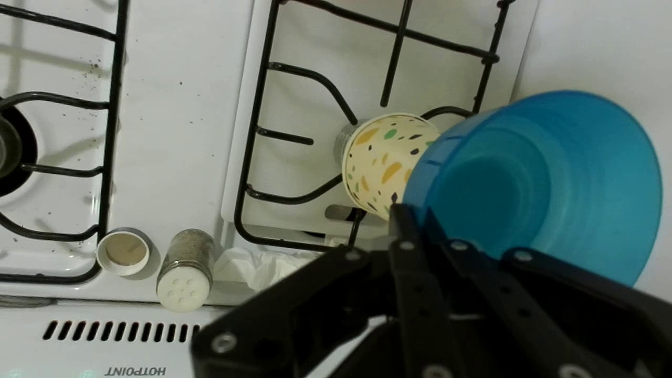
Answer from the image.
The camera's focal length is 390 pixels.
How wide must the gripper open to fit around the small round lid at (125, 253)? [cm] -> 4.4 centimetres, roughly.
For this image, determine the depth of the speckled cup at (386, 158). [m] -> Somewhere near 0.247 metres.
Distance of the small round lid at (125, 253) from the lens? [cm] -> 36.8 centimetres from the camera.
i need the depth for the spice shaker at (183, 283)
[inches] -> It's roughly 12.0 inches from the lens.
